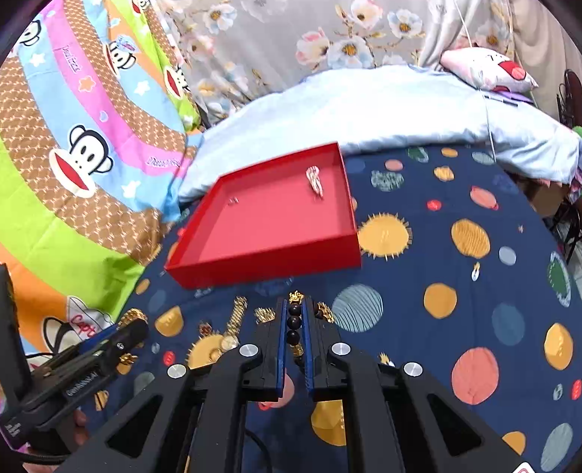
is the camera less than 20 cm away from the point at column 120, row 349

yes

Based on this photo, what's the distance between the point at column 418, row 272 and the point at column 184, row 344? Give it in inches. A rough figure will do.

11 in

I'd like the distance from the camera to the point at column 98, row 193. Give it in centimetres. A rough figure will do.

42 cm

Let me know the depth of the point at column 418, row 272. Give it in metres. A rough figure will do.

0.21 m

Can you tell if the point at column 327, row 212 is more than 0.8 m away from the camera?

no

